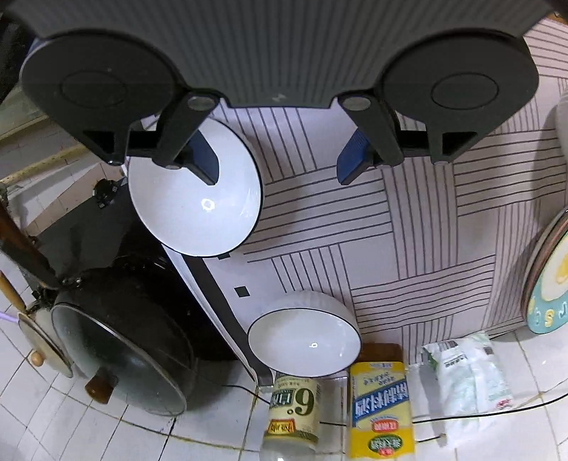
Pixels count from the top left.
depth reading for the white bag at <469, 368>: 24 centimetres
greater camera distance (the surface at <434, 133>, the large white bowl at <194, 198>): The large white bowl at <194, 198>
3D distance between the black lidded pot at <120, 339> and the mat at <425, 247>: 34 centimetres
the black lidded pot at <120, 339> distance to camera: 24 centimetres
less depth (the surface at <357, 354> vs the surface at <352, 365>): The surface at <357, 354>
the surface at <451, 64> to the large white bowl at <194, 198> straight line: 22 centimetres
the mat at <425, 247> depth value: 24 centimetres
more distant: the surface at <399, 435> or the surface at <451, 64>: The surface at <399, 435>
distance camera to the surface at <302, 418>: 25 centimetres
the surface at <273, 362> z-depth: 28 centimetres
